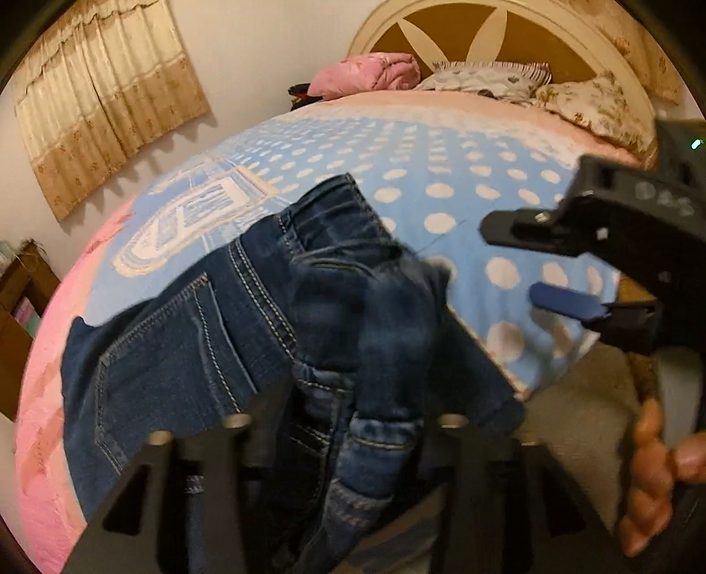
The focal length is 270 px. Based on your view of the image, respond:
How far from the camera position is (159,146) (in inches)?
54.76

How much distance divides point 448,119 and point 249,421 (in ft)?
2.23

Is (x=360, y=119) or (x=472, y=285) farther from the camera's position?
(x=360, y=119)

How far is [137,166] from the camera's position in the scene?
1362 mm

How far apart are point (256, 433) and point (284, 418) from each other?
1.2 centimetres

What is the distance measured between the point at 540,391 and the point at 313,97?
6.525 feet

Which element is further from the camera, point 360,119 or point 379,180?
point 360,119

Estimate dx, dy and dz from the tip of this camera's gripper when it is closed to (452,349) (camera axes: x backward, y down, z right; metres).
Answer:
(-0.021, -0.006, 0.064)

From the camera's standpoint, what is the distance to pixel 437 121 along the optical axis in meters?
0.49

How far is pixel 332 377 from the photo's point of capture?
0.10m

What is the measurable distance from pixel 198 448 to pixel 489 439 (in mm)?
87

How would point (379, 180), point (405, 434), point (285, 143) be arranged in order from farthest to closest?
point (285, 143) > point (379, 180) > point (405, 434)

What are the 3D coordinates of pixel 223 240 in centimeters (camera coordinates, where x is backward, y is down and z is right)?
(-29.7, -7.3, -14.8)

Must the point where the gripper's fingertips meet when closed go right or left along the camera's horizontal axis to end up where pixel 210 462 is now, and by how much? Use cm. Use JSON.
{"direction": "left", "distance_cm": 3.5}

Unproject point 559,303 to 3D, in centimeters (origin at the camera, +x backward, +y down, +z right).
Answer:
(-13.9, 0.1, 14.4)

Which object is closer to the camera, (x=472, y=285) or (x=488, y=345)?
(x=488, y=345)

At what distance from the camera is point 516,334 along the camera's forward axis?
0.501 ft

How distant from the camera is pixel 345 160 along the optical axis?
39.1cm

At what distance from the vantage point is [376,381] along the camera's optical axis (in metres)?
0.09

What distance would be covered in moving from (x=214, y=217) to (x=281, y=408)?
382 millimetres

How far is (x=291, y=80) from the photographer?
1621mm

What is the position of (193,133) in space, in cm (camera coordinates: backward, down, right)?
(-150.2, -126.7, -115.0)

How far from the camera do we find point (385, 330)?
88 mm

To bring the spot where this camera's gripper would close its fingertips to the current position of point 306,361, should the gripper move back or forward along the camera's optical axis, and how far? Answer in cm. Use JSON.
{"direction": "back", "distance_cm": 3.0}

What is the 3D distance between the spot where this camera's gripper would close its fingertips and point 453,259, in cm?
13.1

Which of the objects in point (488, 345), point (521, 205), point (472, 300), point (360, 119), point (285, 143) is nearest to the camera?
point (488, 345)

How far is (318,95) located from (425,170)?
1378 mm
